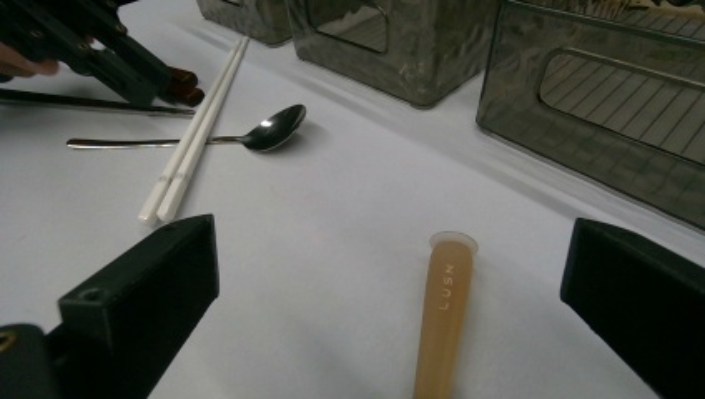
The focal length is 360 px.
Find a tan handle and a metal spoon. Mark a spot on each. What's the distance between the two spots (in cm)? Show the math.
Tan handle: pixel (449, 278), depth ≈ 14.4 cm
Metal spoon: pixel (275, 128), depth ≈ 22.9 cm
Offset in the image plane ≈ 11.6 cm
Depth offset = 22.9 - 14.4 = 8.5 cm
Distance = sqrt(offset in the image plane^2 + depth offset^2) = sqrt(11.6^2 + 8.5^2) = 14.4 cm
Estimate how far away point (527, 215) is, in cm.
17.8
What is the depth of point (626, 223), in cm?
16.9
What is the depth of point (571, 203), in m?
0.18
